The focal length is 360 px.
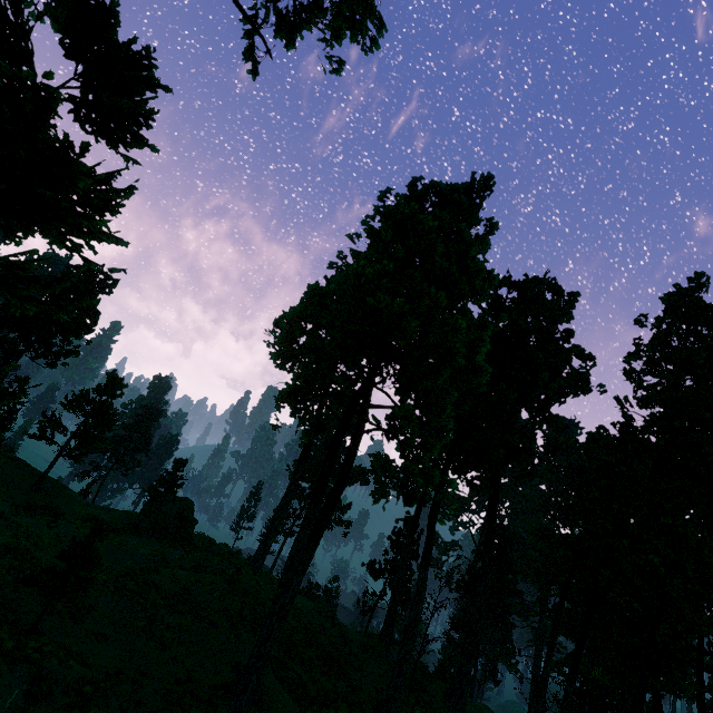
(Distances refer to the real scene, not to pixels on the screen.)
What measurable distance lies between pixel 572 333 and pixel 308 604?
36115 millimetres

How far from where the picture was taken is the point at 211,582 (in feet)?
65.7

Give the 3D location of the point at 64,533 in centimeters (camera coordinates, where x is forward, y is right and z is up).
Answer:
(2475, -2030, -1226)

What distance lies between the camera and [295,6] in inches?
952

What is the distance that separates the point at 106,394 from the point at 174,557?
675 inches

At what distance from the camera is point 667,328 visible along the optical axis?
35219mm

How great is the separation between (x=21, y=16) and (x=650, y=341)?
159 feet

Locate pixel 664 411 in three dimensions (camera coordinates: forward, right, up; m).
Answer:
(21.23, 18.35, -3.28)

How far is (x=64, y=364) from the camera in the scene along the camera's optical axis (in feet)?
142

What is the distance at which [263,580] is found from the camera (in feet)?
78.5

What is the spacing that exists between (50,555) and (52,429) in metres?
13.1

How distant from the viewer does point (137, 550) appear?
86.2 ft

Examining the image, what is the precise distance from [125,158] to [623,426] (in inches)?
1352

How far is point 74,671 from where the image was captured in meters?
10.1

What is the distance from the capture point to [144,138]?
9750 millimetres

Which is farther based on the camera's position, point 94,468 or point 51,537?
point 94,468

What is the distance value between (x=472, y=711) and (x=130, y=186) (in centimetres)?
3822

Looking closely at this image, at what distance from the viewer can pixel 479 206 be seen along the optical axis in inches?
886

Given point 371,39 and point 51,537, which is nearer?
point 371,39

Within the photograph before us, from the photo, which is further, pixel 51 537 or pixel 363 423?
pixel 51 537

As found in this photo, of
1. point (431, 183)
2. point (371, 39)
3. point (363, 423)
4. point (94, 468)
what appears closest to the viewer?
point (363, 423)

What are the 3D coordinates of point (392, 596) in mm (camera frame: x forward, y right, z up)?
(28938, 2939, -19488)

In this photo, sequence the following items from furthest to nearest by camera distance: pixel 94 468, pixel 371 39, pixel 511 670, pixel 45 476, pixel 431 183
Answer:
pixel 511 670 → pixel 94 468 → pixel 45 476 → pixel 371 39 → pixel 431 183
